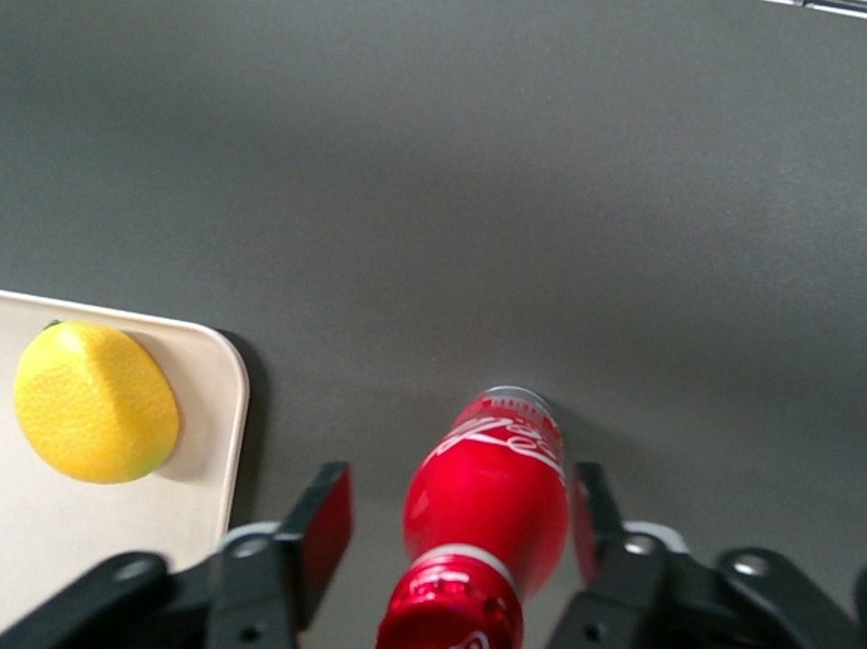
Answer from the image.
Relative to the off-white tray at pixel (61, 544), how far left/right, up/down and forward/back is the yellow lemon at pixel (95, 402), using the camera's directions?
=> 5.0 centimeters to the right, 8.4 centimeters up, 4.7 centimeters back
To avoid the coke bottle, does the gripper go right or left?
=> left
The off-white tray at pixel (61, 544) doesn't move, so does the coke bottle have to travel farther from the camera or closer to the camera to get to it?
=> farther
